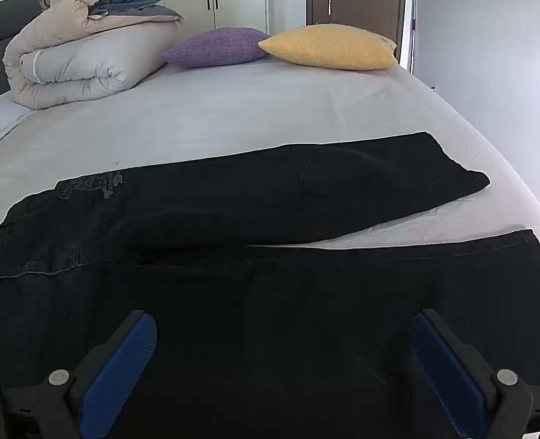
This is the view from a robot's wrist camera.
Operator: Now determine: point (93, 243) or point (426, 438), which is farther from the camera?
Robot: point (93, 243)
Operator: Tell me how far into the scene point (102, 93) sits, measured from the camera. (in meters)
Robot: 0.976 meters
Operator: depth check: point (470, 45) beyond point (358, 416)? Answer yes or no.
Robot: yes
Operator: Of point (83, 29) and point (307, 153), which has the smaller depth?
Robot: point (307, 153)
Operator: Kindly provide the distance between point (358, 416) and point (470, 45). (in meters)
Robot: 2.291 meters
